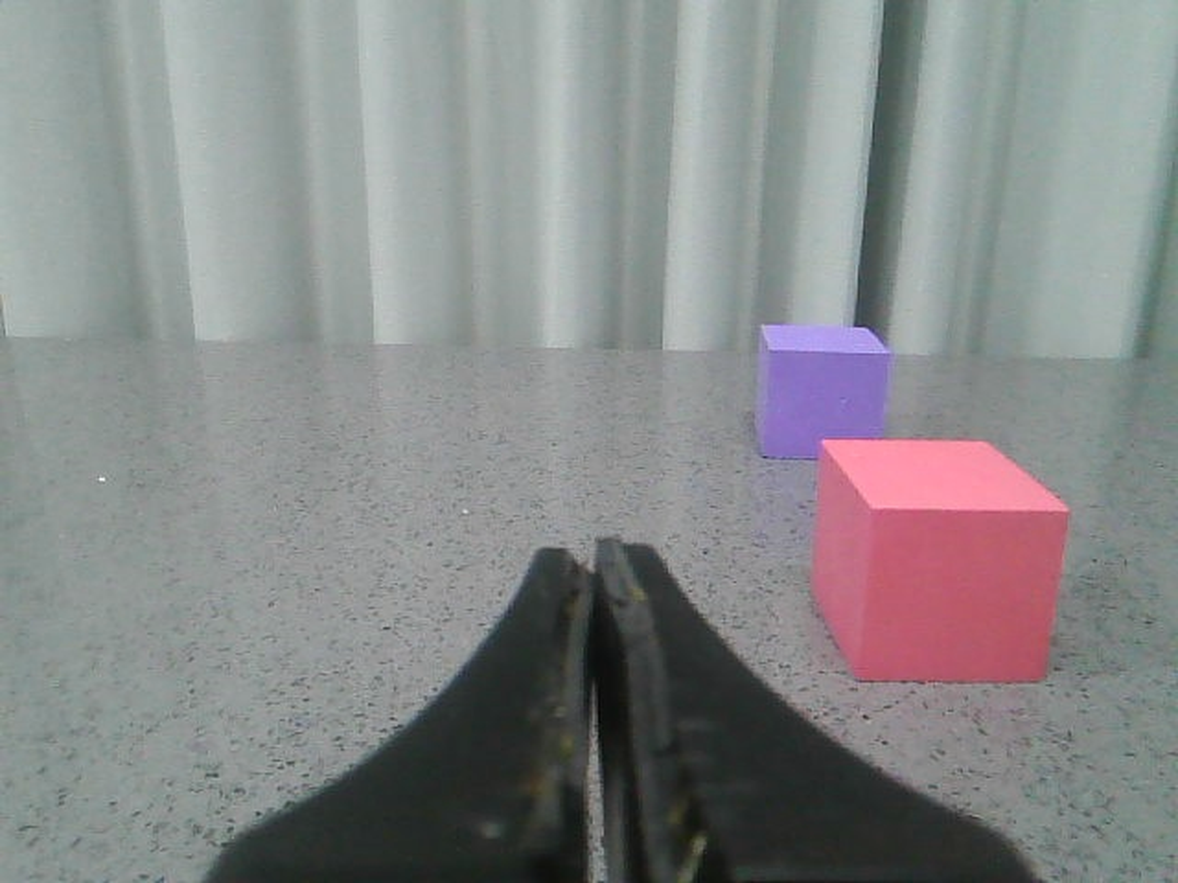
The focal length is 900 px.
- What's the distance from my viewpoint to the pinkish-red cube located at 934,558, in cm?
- 27.8 cm.
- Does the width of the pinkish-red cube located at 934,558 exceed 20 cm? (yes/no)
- No.
